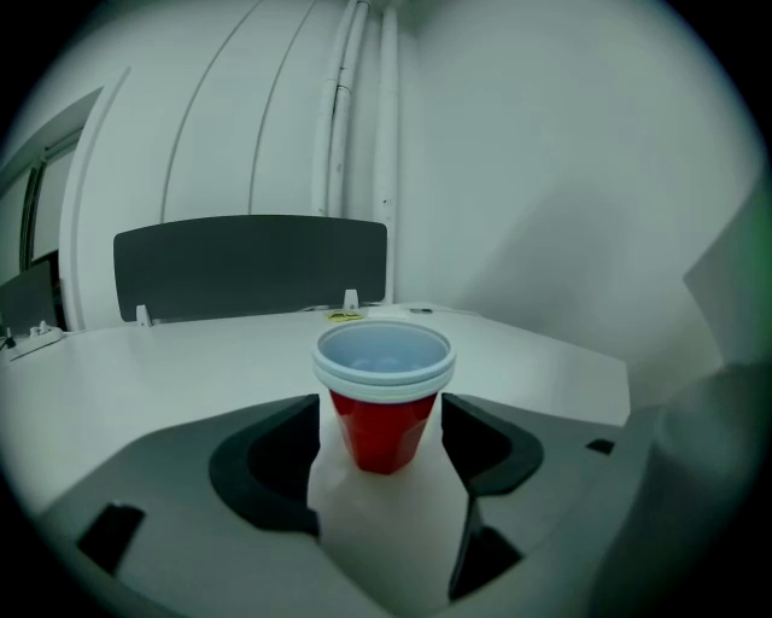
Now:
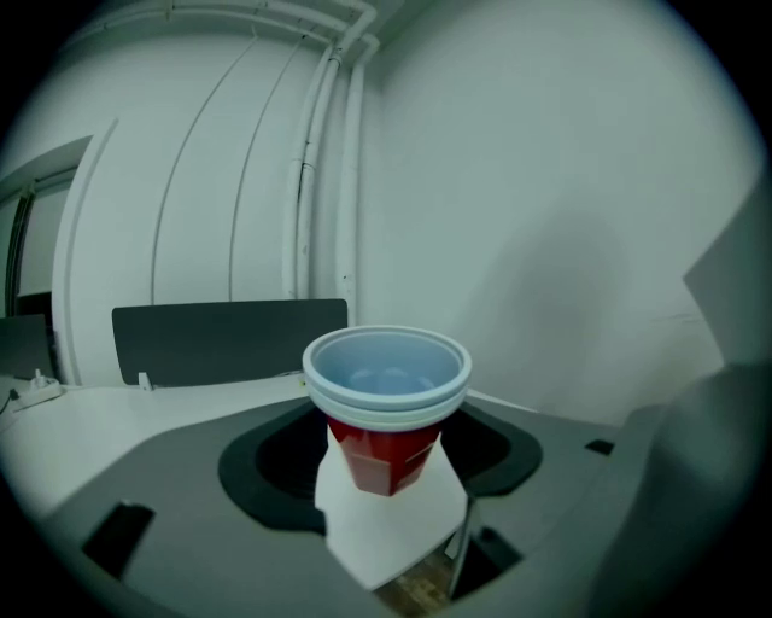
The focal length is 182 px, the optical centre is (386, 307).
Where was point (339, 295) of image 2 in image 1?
[378, 219]
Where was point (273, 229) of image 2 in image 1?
[302, 150]
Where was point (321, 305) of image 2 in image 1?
[356, 228]
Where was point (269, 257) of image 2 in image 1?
[297, 179]
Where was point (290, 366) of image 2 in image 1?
[315, 299]
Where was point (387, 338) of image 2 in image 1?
moved
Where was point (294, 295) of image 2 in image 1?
[325, 213]
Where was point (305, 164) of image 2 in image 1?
[340, 86]
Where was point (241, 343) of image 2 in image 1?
[258, 266]
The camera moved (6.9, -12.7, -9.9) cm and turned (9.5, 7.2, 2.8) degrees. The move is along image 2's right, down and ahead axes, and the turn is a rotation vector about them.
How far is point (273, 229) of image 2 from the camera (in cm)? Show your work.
Match in image 1: (302, 150)
Lens distortion: too large to triangulate
Depth by eye ~ 59.0 cm
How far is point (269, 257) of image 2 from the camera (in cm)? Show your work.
Match in image 1: (297, 179)
Lens distortion: too large to triangulate
Depth by eye ~ 59.2 cm
